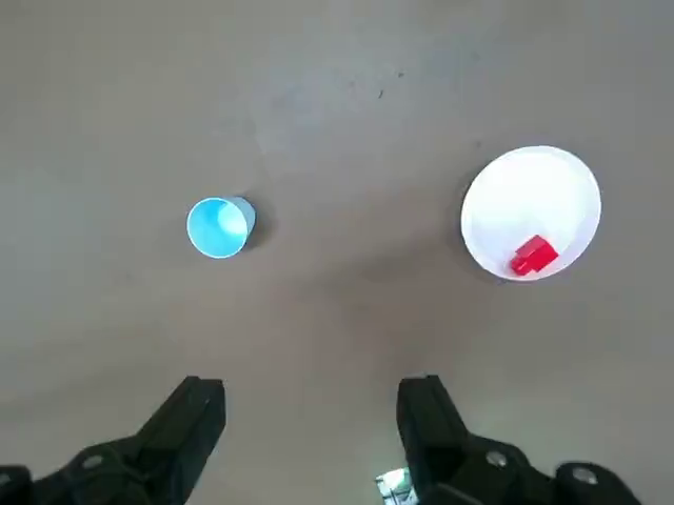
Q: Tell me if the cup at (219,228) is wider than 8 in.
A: No.
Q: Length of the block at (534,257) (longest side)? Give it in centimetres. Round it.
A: Approx. 6 cm.
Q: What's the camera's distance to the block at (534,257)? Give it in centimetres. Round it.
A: Approx. 55 cm.
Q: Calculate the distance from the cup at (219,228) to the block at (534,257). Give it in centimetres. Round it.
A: Approx. 43 cm.
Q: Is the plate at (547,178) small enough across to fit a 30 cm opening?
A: Yes.
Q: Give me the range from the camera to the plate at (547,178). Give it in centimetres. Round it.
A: Approx. 54 cm.
